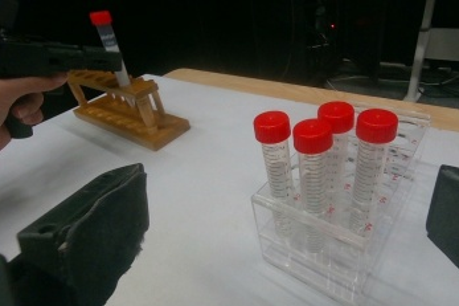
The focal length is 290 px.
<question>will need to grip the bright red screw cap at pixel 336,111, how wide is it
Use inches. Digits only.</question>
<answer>0.7</answer>
